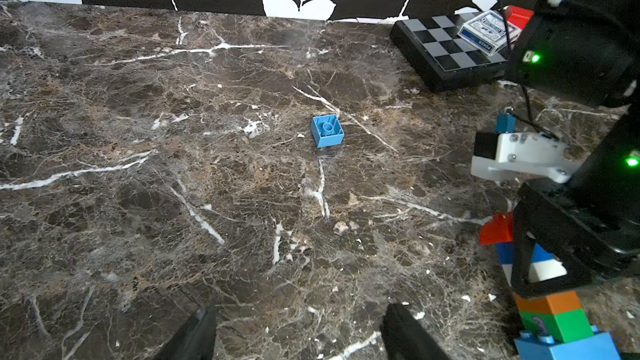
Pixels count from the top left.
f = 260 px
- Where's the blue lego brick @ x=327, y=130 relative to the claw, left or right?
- Right
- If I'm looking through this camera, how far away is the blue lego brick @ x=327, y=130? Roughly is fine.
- 327 mm
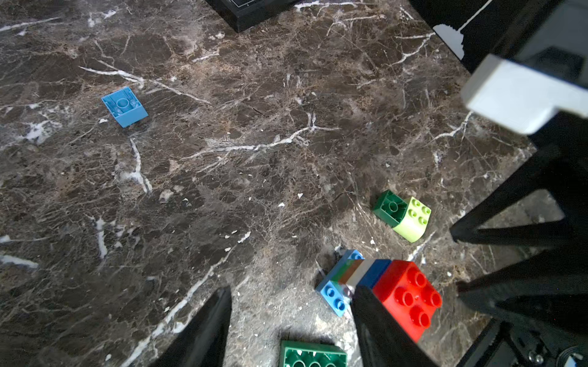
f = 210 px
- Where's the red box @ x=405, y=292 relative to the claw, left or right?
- Right
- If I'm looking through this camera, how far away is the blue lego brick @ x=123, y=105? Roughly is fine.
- 249 mm
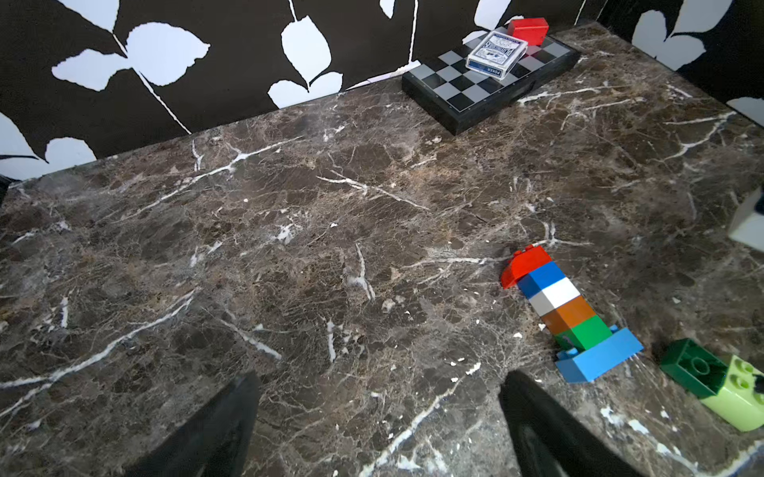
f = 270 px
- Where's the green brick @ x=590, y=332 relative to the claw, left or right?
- Right
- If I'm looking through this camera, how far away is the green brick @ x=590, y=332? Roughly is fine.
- 246 mm
